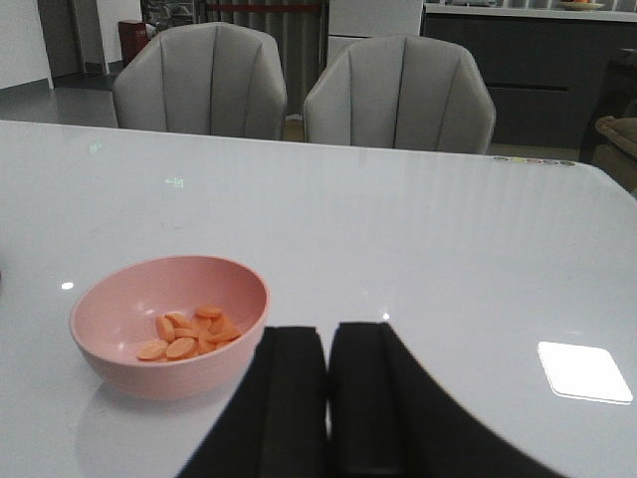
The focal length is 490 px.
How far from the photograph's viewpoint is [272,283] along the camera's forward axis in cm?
47.9

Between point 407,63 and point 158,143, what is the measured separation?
0.70 metres

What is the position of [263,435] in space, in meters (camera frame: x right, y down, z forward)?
(-0.009, 0.034, 0.080)

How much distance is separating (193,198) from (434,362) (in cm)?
40.7

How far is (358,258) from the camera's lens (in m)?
0.53

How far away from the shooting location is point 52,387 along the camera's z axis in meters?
0.35

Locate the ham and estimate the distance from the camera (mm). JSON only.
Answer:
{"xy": [190, 334], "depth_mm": 380}

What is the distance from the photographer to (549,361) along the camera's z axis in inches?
15.39

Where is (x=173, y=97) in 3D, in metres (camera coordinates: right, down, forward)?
(-0.390, -0.357, 1.349)

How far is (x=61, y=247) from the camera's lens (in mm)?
532

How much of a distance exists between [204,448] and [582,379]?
1.245 ft

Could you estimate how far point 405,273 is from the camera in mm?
505

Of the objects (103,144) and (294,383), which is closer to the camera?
(294,383)

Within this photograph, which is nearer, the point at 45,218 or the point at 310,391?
the point at 310,391

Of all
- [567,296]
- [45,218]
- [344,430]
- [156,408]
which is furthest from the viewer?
[45,218]

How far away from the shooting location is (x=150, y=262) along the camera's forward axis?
1.323 ft

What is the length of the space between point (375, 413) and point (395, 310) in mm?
368

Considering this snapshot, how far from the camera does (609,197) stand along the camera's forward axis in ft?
2.33

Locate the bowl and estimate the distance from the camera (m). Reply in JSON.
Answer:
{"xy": [150, 373], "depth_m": 0.293}
